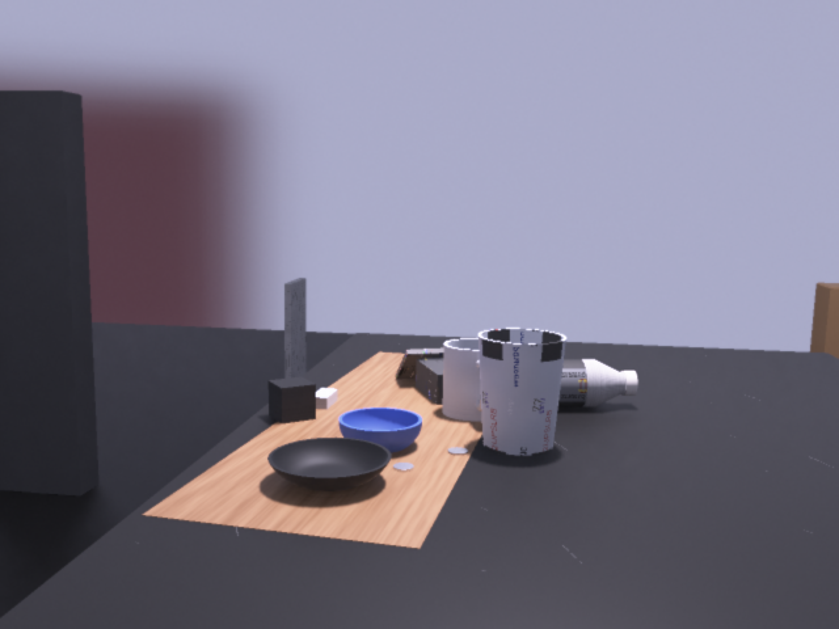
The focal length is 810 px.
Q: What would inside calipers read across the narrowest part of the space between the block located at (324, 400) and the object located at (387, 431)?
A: approximately 0.10 metres
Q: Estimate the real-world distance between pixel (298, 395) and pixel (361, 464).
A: approximately 0.17 metres
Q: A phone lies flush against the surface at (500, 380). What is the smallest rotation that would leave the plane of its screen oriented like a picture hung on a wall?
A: approximately 4 deg
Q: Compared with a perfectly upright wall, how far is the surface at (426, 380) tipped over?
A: approximately 0 deg
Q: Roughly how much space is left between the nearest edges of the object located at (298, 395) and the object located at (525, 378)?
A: approximately 0.19 metres
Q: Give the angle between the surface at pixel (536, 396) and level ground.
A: approximately 86 deg
